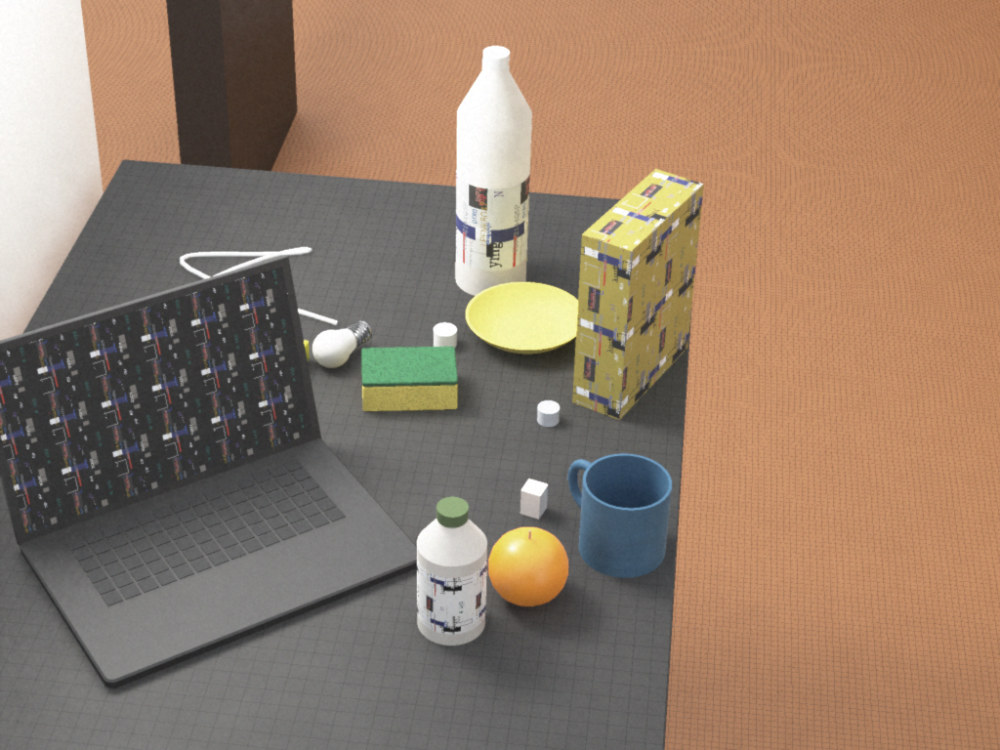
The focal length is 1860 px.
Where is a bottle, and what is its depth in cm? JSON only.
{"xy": [451, 576], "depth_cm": 174.3}
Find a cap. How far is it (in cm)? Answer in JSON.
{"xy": [548, 413], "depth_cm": 206.8}
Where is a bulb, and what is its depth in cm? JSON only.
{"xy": [340, 344], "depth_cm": 213.6}
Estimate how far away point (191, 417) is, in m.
1.946
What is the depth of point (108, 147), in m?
4.322
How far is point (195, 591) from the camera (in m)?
1.831
